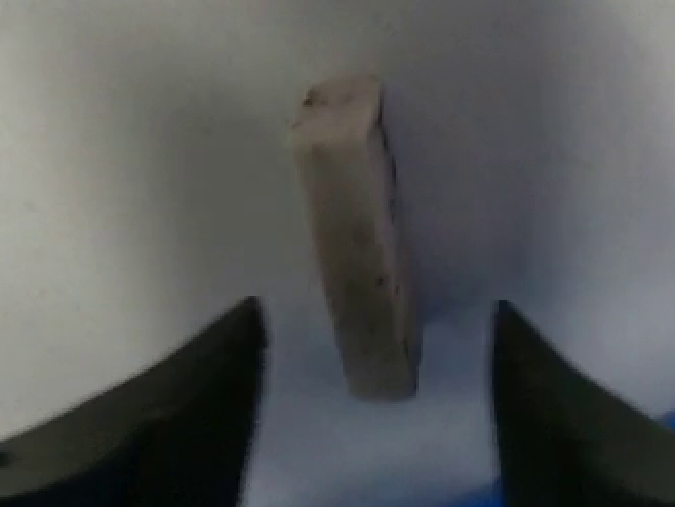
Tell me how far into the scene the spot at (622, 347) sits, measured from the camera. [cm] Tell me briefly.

Along the camera's viewing axis, the spot at (622, 347) is 15.4 centimeters out.

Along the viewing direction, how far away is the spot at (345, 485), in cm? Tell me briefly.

From the lens, the spot at (345, 485) is about 19.1 centimeters away.

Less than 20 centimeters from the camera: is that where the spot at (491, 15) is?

Yes.

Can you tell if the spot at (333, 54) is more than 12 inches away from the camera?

No.

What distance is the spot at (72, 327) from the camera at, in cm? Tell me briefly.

The distance from the camera to the spot at (72, 327) is 17.1 centimeters.

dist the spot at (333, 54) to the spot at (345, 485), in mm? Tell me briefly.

The real-world distance between the spot at (333, 54) and the spot at (345, 485) is approximately 107 millimeters.

